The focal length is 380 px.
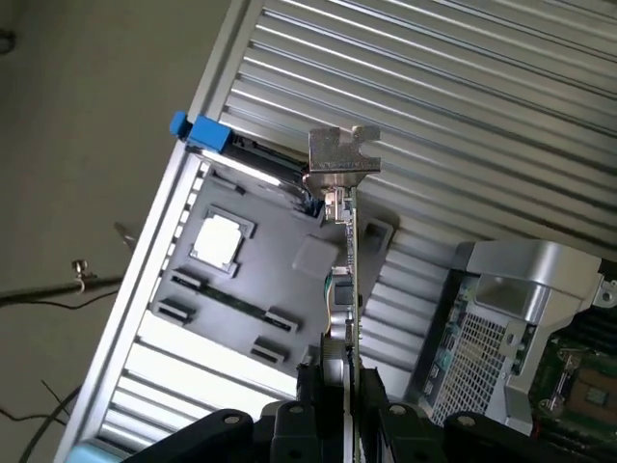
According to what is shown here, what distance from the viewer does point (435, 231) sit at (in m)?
0.420

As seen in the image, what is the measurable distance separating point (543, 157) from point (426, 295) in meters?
0.202

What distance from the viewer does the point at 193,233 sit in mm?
418

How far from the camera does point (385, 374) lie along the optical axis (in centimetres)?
41.4

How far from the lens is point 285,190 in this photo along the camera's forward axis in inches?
11.08

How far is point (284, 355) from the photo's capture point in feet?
1.352

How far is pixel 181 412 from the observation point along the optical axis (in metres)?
0.419

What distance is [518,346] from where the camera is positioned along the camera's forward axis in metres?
0.260

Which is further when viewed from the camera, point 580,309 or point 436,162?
point 436,162

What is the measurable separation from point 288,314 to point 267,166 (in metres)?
0.198

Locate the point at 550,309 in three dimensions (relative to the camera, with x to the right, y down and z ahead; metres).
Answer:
(0.161, 0.048, 0.248)

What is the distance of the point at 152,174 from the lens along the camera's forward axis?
4.260ft

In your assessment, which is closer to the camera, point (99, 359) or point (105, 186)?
point (99, 359)

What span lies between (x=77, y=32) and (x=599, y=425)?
5.761 ft

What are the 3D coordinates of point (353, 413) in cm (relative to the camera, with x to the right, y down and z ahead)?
(1.6, 6.3, 13.3)

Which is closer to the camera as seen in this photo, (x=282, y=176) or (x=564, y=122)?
(x=282, y=176)

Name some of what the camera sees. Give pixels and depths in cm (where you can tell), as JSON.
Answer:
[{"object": "case", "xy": [500, 310], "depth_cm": 29.7}, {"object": "gpu", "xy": [348, 280]}]

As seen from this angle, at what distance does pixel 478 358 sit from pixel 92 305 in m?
1.333
